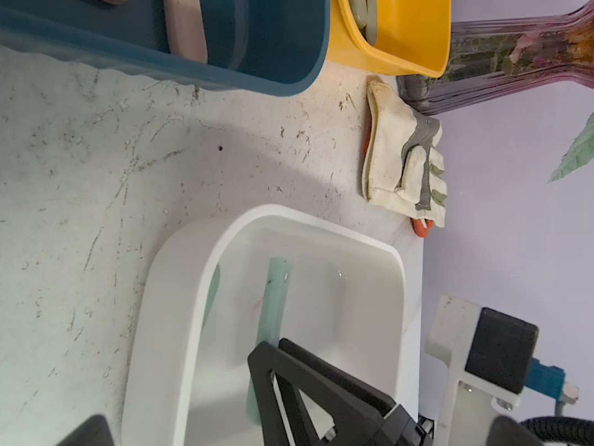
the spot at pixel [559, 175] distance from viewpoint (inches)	17.0
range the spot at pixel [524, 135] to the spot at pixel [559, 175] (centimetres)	14.6
